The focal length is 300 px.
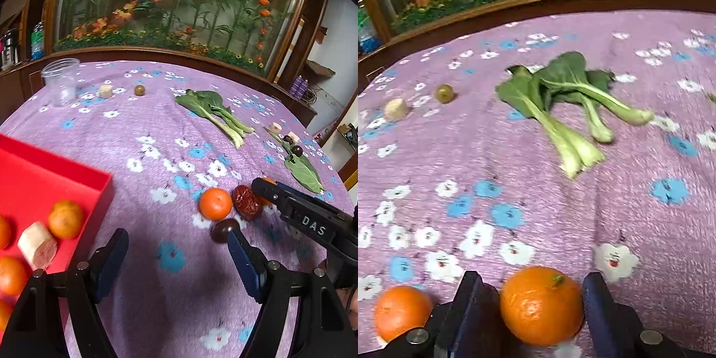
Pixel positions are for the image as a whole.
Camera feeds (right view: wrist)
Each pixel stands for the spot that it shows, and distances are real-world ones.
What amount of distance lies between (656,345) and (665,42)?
39.4cm

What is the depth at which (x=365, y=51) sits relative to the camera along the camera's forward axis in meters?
1.23

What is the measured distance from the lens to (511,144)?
23.8cm

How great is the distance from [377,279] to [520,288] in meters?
0.12

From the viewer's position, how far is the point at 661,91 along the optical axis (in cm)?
26.0

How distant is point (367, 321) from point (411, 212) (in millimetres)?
89

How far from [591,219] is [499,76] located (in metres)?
0.27

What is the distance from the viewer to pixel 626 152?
0.20 metres

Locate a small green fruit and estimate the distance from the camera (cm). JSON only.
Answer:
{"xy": [445, 93], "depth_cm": 33.9}

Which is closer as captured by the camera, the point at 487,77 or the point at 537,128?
the point at 537,128

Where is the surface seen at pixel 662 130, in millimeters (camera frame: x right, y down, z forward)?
(96, -38, 211)

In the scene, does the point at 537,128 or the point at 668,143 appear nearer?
the point at 668,143

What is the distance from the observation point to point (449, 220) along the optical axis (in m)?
0.19

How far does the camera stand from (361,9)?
1080 millimetres

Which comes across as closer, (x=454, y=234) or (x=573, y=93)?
(x=454, y=234)

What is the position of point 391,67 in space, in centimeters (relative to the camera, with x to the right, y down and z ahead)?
(-31.7, -25.2, 57.4)

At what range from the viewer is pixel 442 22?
1.12 meters

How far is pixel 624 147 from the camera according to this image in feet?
0.68
